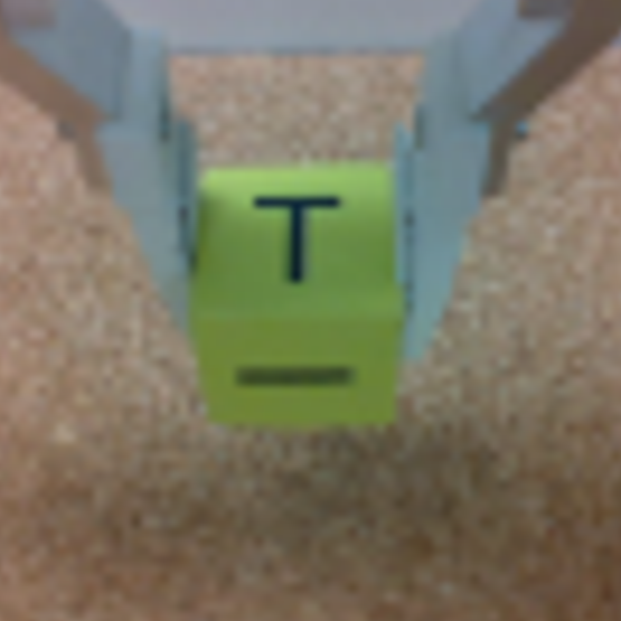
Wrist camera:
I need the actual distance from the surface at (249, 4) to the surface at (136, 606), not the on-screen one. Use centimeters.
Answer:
approximately 23.3 centimeters
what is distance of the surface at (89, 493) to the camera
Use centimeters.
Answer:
approximately 23.1 centimeters
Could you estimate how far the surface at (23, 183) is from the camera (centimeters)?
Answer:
approximately 30.5 centimeters
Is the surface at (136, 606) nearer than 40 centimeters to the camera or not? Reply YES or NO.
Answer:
YES
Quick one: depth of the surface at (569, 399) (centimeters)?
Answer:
approximately 24.5 centimeters
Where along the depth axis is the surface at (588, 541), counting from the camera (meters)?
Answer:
approximately 0.219 meters
